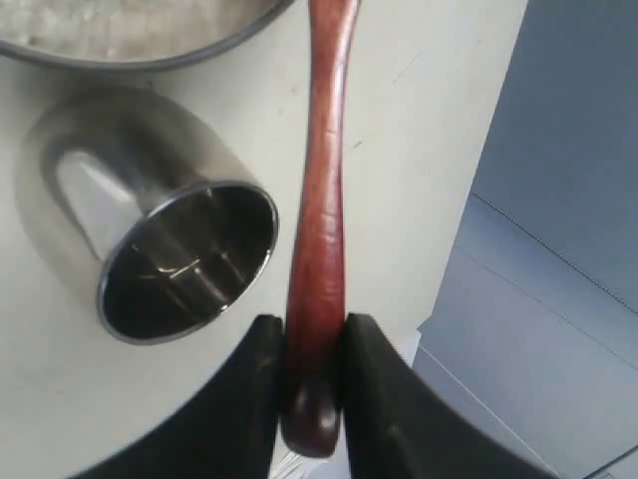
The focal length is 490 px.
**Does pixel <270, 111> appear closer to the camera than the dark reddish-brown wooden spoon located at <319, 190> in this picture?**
No

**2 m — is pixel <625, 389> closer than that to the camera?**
Yes

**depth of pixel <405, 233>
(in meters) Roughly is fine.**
0.46 m

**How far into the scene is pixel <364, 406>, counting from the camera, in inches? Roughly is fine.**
3 in

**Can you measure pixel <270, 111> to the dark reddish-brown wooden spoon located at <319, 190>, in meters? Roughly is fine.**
0.15 m

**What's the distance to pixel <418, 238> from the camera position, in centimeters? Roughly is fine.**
50 cm

